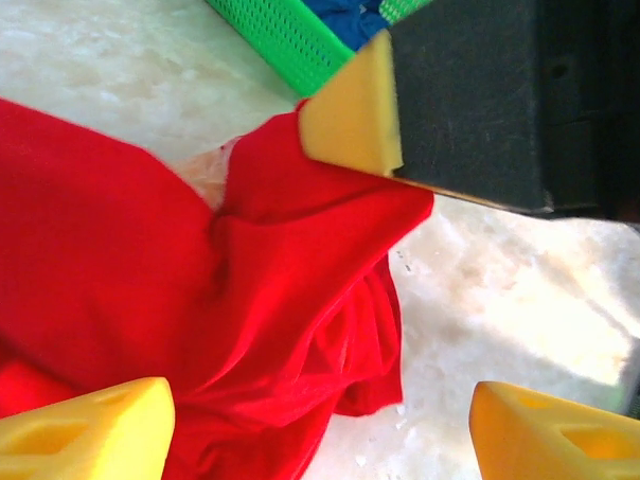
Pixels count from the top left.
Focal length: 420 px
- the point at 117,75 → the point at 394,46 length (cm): 34.5
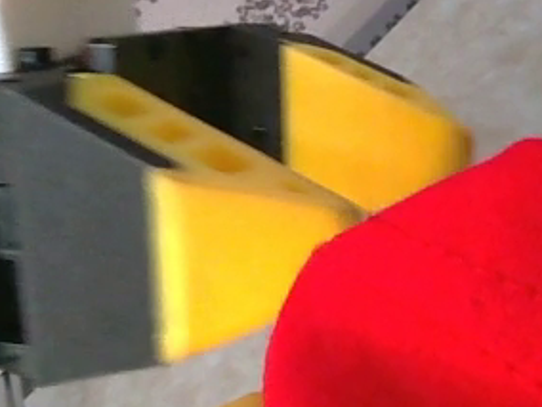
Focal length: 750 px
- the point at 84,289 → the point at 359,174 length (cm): 9.7
